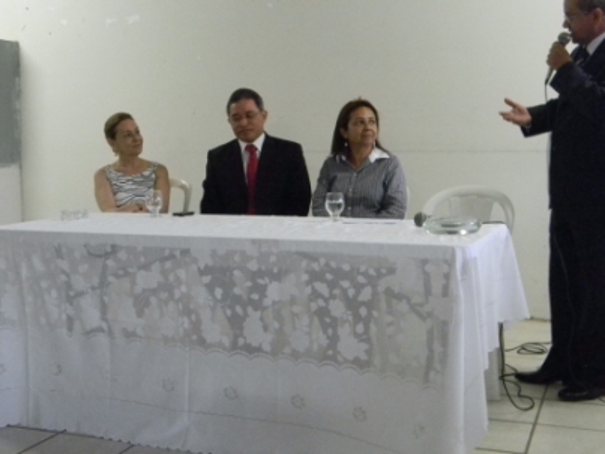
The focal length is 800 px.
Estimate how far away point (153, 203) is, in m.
3.701
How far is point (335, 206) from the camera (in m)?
3.329
